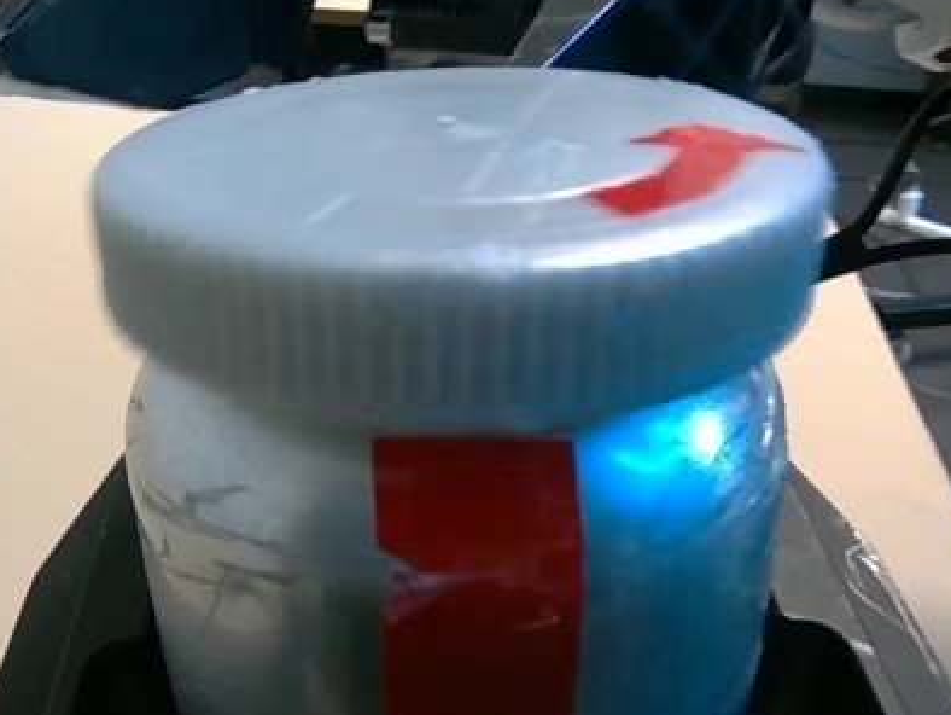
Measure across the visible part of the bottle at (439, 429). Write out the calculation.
Actual size ~ 5.8 cm
Opposite edges: (129, 429), (783, 429)
Size in pixels = 783 - 129 = 654 px
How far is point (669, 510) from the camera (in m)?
0.075
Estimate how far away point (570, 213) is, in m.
0.073
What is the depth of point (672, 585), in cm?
7.7
